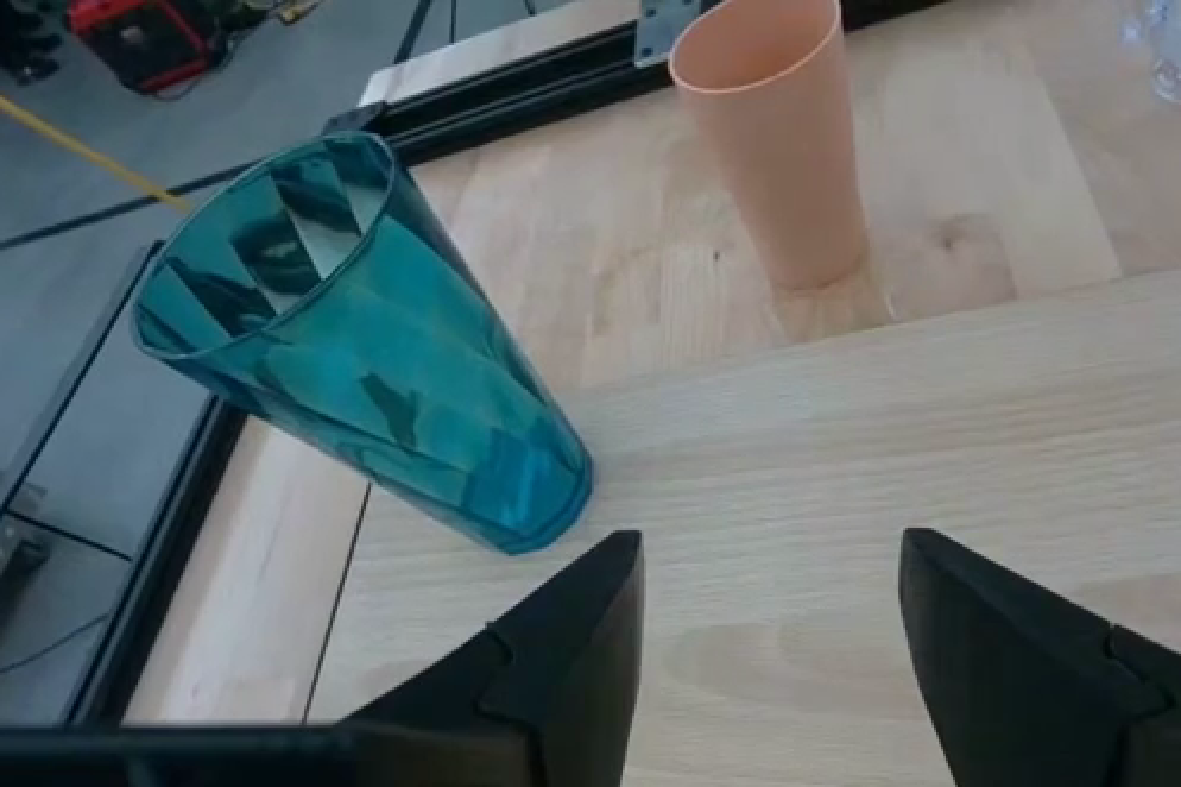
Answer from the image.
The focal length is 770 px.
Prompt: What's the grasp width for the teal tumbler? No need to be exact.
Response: ~75mm

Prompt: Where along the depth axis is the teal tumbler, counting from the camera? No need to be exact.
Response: ~197mm

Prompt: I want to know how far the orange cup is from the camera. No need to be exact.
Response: ~367mm

